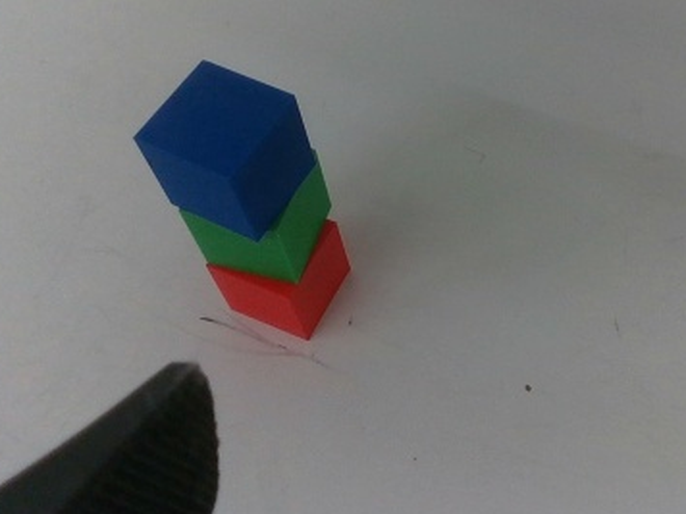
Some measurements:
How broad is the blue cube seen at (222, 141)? 68 mm.
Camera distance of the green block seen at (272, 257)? 419 mm.
